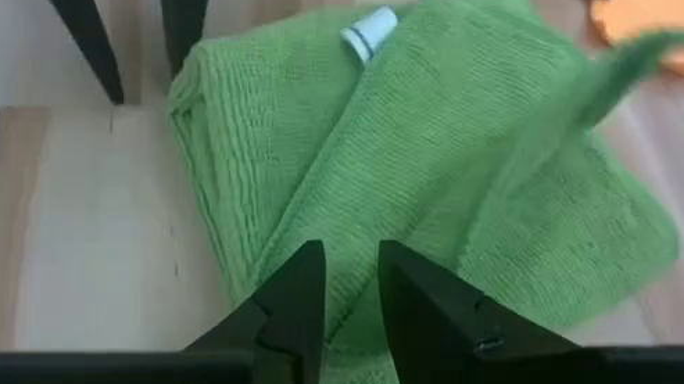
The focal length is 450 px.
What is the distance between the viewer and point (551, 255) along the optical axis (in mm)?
157

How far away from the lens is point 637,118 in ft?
0.723

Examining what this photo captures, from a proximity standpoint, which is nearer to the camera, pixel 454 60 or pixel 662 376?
pixel 662 376

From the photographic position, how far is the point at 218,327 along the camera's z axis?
0.210ft

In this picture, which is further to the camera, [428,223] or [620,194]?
[620,194]

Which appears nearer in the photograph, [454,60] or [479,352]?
[479,352]

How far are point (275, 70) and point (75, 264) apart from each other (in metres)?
0.084

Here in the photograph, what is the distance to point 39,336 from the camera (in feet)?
0.382

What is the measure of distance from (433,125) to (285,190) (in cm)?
5.5

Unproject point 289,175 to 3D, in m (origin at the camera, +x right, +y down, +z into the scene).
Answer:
(-0.016, -0.005, 0.134)

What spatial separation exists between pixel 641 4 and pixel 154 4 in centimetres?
25.1

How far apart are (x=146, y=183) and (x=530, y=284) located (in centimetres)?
12.9

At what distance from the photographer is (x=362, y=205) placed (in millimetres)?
136

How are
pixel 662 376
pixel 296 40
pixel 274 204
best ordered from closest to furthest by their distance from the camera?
pixel 662 376
pixel 274 204
pixel 296 40

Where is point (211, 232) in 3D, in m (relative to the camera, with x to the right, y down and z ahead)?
(-0.040, 0.012, 0.135)

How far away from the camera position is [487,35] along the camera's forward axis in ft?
0.556

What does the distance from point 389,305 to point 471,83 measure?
93mm

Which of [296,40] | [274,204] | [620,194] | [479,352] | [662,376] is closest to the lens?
[662,376]

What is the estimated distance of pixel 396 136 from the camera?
0.145 metres

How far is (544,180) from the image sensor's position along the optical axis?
0.536ft

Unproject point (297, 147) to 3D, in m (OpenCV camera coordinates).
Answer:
(-0.014, -0.014, 0.138)

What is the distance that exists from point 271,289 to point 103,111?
105mm

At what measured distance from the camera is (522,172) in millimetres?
159
